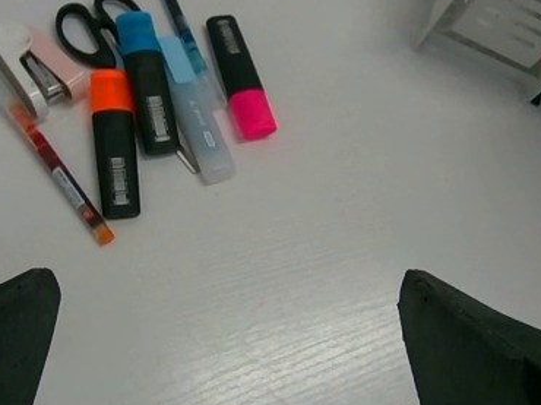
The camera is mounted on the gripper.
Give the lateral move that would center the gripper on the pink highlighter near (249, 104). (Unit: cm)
0.7 centimetres right
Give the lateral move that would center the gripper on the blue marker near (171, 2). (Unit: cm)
5.2 centimetres left
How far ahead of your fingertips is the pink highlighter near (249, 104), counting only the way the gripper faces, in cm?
23.5 centimetres
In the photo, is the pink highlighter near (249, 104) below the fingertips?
no
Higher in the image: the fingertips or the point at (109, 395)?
the fingertips
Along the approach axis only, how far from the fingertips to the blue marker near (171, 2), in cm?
31.8 centimetres
